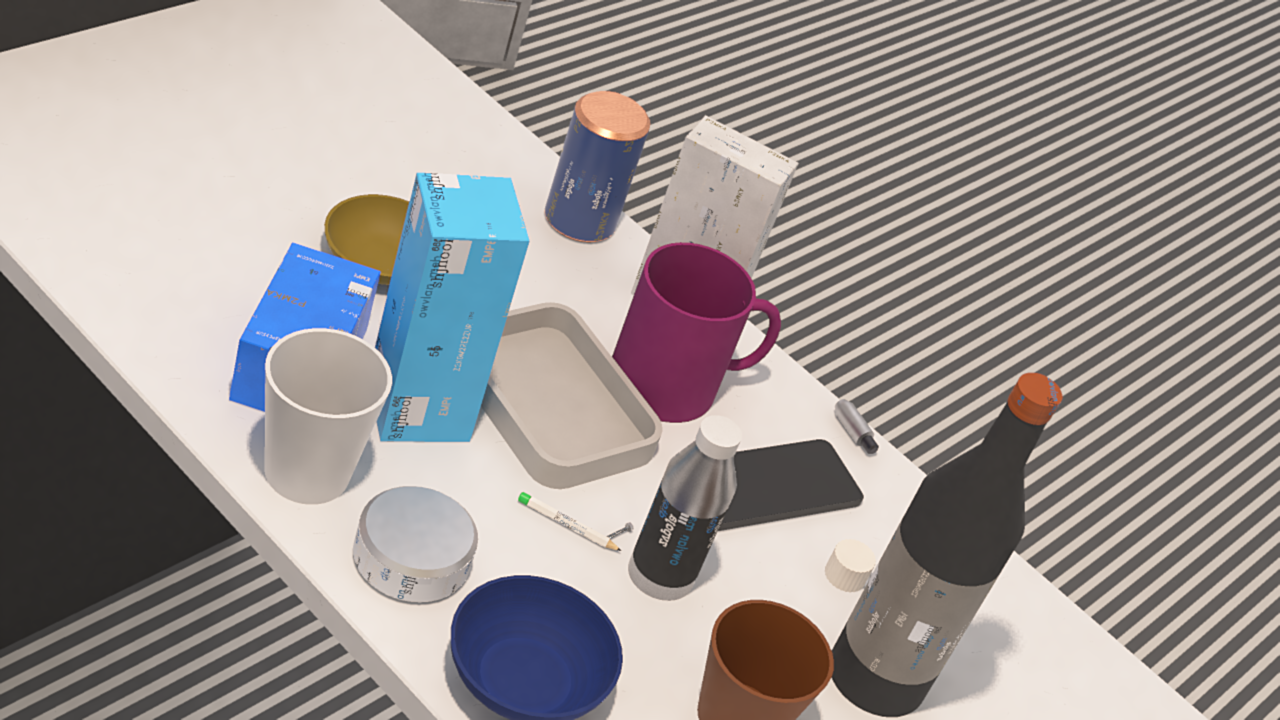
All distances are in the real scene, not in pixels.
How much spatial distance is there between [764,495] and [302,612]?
42.35 inches

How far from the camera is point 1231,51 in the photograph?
13.717ft

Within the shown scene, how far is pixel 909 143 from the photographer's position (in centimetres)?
357.1

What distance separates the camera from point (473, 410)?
144.2 cm

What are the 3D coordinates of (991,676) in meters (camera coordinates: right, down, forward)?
(0.264, 0.238, 1.436)

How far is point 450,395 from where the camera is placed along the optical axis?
4.672ft

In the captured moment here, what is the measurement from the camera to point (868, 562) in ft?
4.77

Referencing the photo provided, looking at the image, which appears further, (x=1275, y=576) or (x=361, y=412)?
(x=1275, y=576)

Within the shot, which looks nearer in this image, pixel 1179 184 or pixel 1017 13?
pixel 1179 184

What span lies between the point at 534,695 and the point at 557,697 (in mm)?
16

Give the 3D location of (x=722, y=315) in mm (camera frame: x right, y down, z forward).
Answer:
(67, -36, 1558)

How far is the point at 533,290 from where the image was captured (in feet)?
5.30

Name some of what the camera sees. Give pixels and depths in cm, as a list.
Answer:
- bottle (687, 512): 134.0 cm
- can (415, 543): 133.3 cm

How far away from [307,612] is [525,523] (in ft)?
3.50

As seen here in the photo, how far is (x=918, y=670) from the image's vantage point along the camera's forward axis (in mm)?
1343

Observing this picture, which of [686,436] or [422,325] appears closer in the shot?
[422,325]

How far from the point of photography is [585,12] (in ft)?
11.81

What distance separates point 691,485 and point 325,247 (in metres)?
0.43
